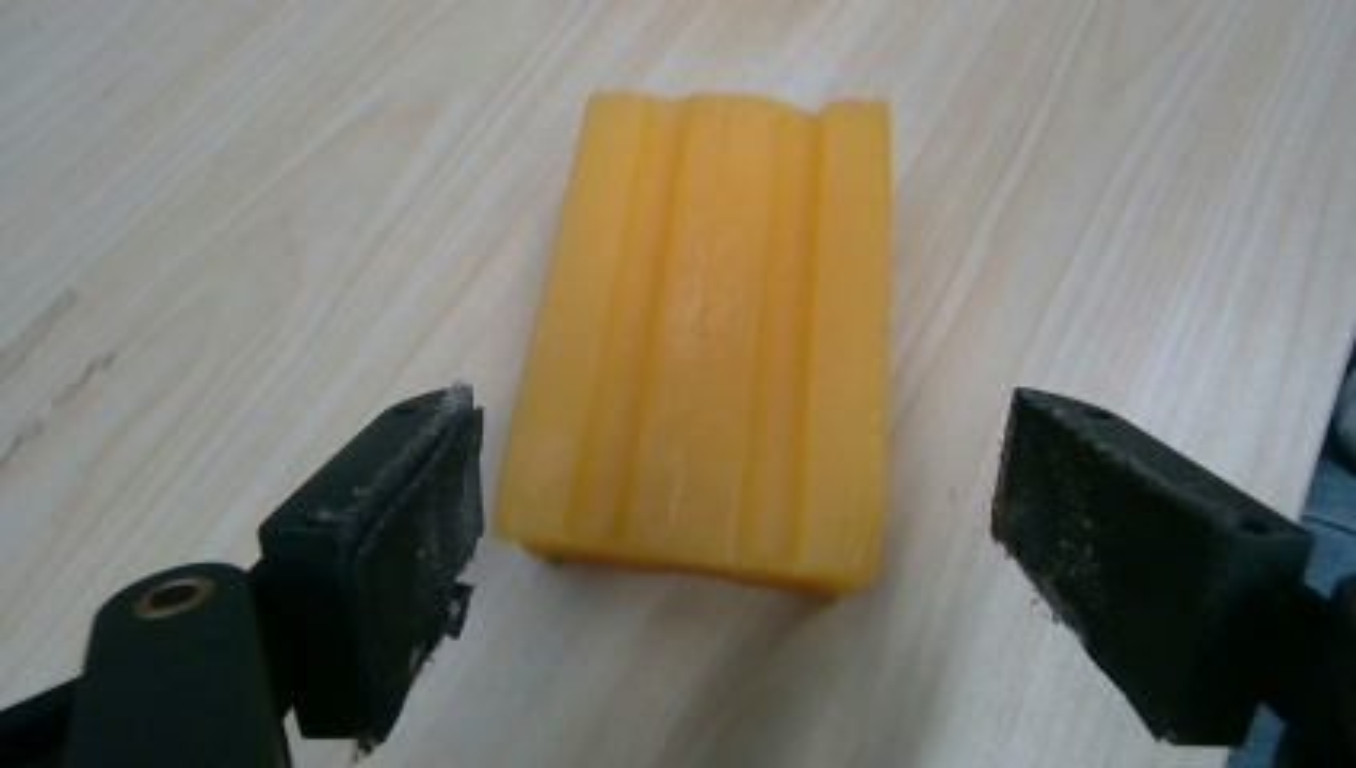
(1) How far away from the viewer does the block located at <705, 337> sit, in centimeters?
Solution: I'd estimate 13.8 cm.
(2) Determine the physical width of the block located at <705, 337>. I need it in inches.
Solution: About 2.7 in across.
